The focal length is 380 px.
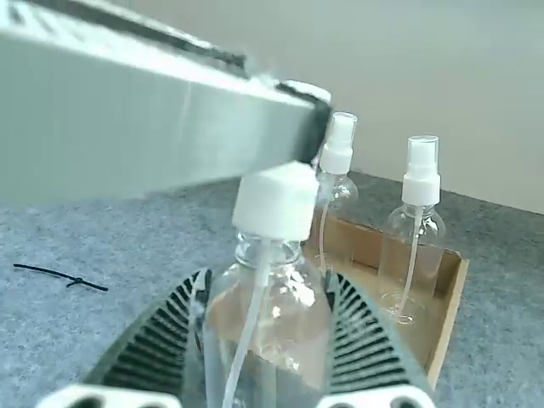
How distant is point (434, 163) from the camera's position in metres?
0.238

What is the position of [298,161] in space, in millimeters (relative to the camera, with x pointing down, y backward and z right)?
(-11, -101, 5)

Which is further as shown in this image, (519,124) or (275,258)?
(519,124)

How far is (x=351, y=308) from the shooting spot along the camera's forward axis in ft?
0.334

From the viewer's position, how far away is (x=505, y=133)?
15.52 inches

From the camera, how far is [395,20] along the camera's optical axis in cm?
39.6

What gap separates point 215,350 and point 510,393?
0.235 m

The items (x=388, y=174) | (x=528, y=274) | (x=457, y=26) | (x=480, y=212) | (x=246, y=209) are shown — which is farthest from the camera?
(x=388, y=174)

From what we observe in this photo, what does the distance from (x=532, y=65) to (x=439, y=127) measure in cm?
10.1

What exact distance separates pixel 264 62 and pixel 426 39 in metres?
0.200

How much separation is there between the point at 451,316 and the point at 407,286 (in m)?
0.034

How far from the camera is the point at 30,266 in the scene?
36.7 cm

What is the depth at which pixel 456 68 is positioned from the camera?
1.274ft

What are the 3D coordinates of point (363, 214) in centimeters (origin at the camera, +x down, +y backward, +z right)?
(1.1, -42.1, 9.0)

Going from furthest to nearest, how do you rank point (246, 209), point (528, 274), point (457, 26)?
point (457, 26) → point (528, 274) → point (246, 209)

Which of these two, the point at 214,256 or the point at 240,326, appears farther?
the point at 214,256

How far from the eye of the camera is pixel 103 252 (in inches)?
14.96

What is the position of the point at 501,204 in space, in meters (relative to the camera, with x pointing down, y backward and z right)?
(0.000, -0.430, 0.246)

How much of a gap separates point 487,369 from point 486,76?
272 mm

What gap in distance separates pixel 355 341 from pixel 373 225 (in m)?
0.322

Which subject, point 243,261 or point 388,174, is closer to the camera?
point 243,261

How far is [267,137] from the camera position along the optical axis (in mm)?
90

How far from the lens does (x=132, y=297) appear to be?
330mm
